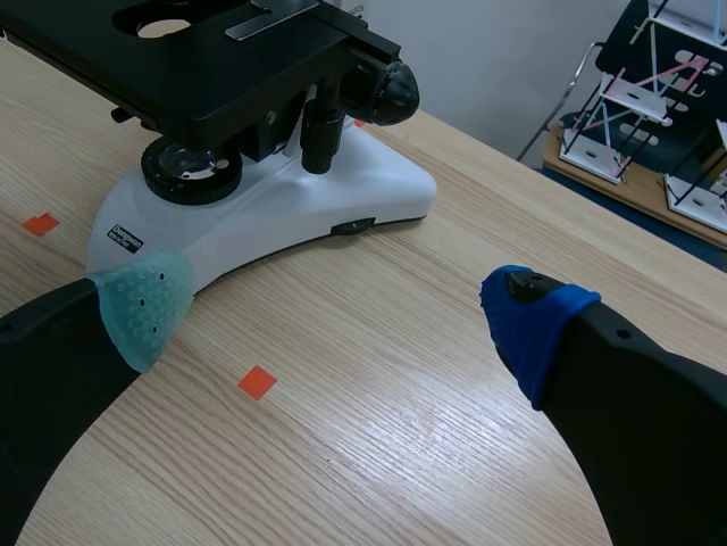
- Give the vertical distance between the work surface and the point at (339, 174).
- about 5.2 cm
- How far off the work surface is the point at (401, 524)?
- about 0.0 cm
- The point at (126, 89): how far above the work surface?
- about 18.3 cm
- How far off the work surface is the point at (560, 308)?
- about 23.0 cm
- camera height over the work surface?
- about 30.0 cm
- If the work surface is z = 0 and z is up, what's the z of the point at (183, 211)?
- about 7.2 cm
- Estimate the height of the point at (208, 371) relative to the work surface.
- about 0.0 cm
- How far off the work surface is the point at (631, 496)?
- about 22.5 cm
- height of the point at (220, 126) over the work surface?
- about 17.9 cm
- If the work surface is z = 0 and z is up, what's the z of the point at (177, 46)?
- about 18.6 cm
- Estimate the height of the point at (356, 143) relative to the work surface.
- about 5.7 cm
